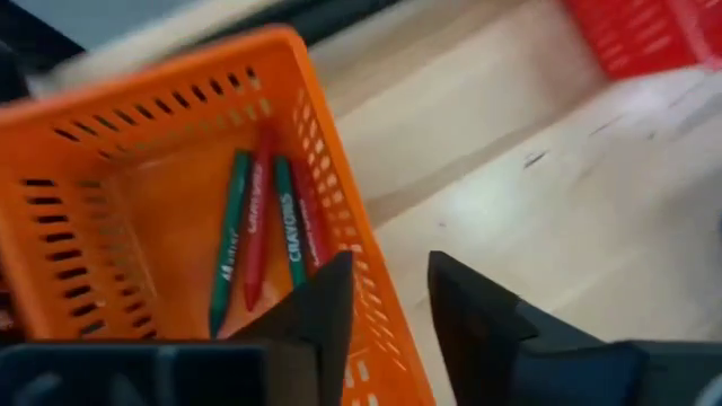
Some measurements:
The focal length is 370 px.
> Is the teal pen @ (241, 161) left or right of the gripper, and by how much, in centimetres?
The lateral shift required before the jaws line up with the teal pen @ (241, 161) is 6.8 centimetres left.
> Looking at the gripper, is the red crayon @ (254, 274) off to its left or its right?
Relative to the end effector, the red crayon @ (254, 274) falls on the left.
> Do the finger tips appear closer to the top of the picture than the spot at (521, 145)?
No.
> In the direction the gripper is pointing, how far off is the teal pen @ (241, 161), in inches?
The forward distance from the fingertips along the approach axis to the teal pen @ (241, 161) is 2.8 inches.
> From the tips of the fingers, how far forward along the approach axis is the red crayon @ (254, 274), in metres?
Looking down the gripper's axis, the fingertips are behind the red crayon @ (254, 274) by 0.050 metres.
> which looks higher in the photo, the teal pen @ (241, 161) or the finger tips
The teal pen @ (241, 161) is higher in the photo.
